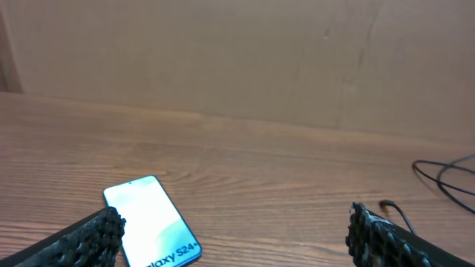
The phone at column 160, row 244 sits 0.21 meters from the gripper's fingertips.
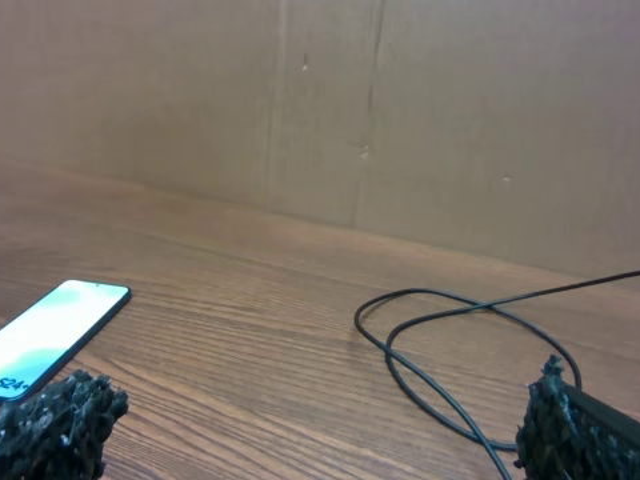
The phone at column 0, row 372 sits 0.35 meters from the gripper's fingertips.
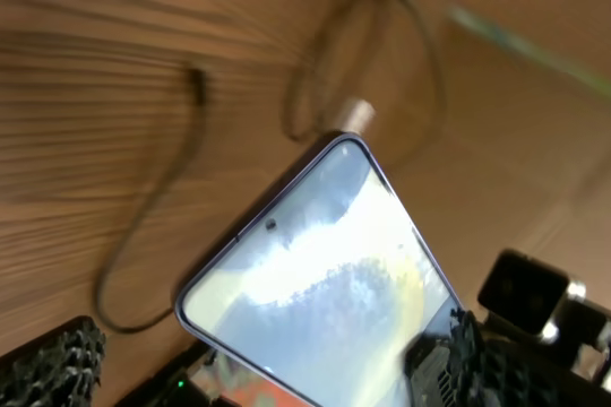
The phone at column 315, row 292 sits 0.03 meters from the gripper's fingertips.
